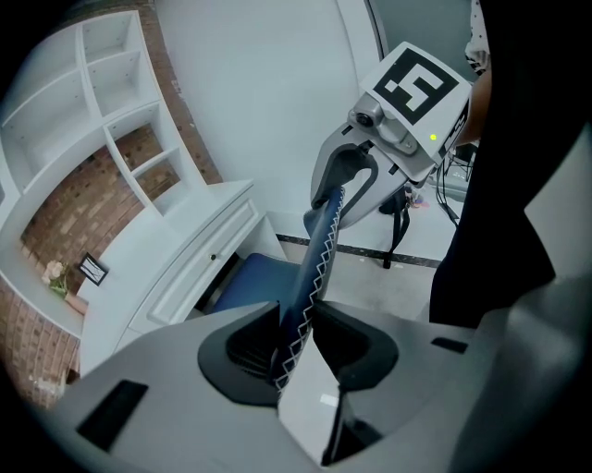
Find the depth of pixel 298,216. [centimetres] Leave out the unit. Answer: 100.8
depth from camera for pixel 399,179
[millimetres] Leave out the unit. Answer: 105
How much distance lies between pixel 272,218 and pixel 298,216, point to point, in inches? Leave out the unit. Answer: 10.1
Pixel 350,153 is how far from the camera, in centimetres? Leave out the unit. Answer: 14.5
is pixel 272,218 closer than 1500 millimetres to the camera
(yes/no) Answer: Yes.
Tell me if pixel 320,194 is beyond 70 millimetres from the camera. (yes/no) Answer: Yes.
